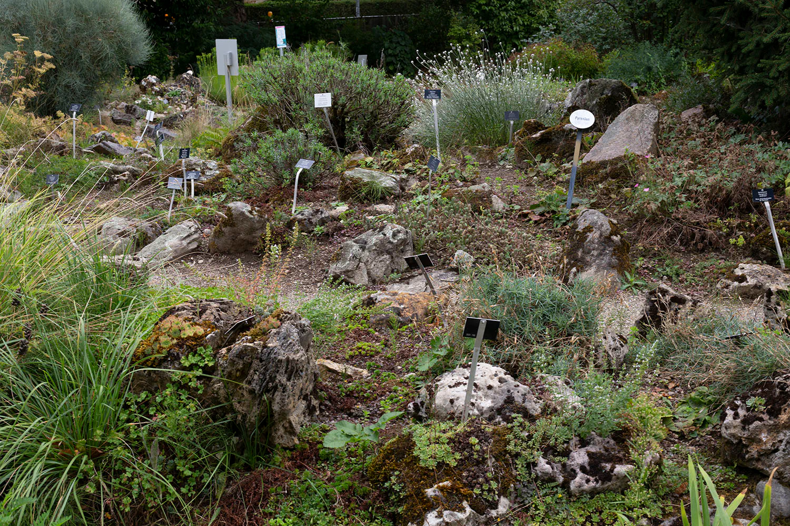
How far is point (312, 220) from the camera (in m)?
5.77
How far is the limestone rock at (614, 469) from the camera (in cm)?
251.6
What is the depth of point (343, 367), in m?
3.40
